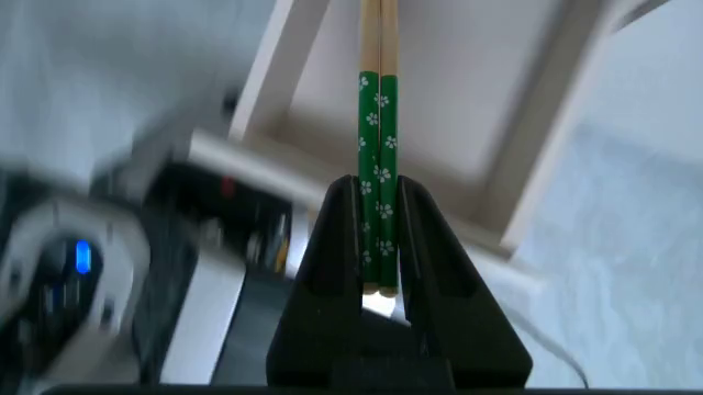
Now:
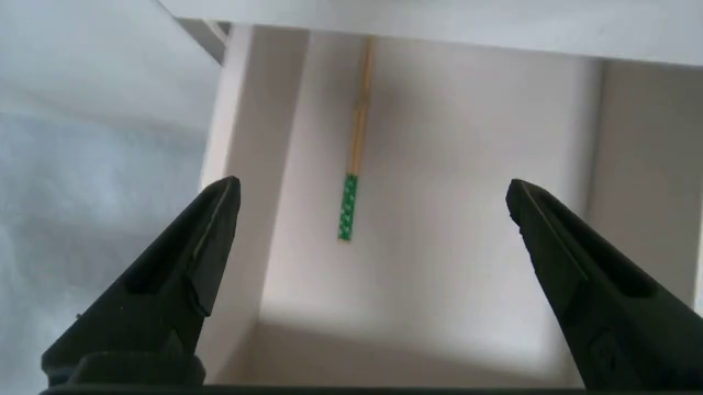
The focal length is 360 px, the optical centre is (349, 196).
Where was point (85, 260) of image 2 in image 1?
[116, 58]
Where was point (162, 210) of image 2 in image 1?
[194, 25]
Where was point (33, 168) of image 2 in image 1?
out of view
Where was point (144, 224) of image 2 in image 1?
[176, 35]
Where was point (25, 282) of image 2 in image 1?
[59, 67]
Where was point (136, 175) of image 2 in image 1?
out of view
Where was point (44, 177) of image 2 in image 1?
out of view
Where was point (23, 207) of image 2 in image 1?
out of view
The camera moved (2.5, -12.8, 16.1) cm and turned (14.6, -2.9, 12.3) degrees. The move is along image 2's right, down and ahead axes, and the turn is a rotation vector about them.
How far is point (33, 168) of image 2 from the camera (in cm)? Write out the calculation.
In image 1: out of view, so can't triangulate
Depth ~ 81.6 cm
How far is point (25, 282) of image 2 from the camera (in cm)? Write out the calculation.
In image 1: (59, 67)
Lens distortion: small
Without the rotation = (59, 67) rotated by (-14.6, 2.9, -12.3) degrees = (87, 223)
Parallax in x = 87 - 25 = 62 px
Pixels from centre = 87 - 349 = -262 px
Depth = (focal length * move right - pixels from centre * move ahead) / parallax = (360 * 2.5 - (-262) * 16.1) / 62 = (900 - (-4218.2)) / 62 = 5118.2 / 62 = 82.6 cm
